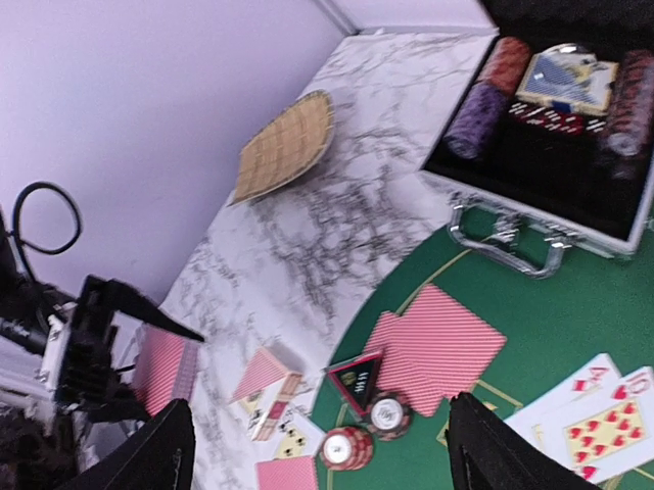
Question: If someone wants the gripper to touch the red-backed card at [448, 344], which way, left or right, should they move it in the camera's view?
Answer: right

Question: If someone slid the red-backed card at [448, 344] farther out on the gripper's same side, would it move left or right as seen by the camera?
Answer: right

